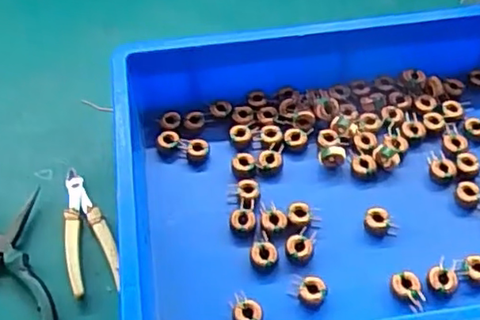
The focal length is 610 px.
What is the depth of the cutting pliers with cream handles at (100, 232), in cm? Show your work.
Edge pixels: (65, 179), (84, 295)
Real size: about 9.9 cm
Apparent size = sqrt((84 - 65)^2 + (295 - 179)^2) = 118 px
Distance from the camera = focal length * real size / apparent size = 610 * 9.9 / 118 = 51.2 cm
